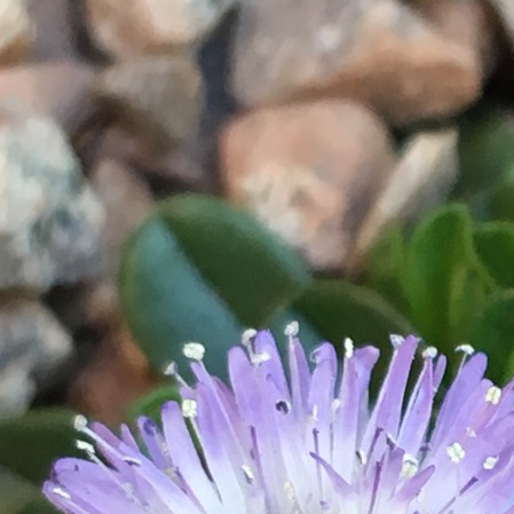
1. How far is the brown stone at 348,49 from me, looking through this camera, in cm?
9.5
